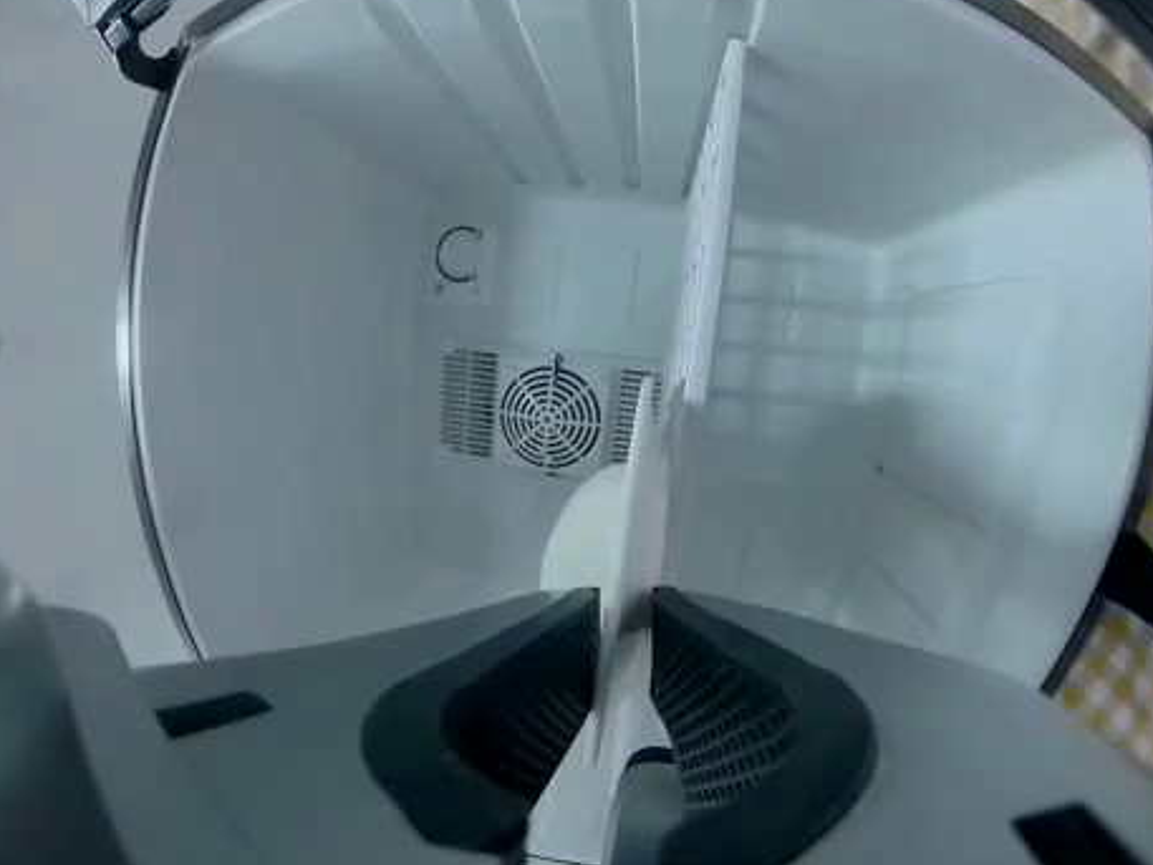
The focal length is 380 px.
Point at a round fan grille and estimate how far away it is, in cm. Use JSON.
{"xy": [551, 407], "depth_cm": 29.0}
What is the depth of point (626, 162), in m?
0.208
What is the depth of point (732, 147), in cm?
10.6
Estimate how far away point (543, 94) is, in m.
0.145
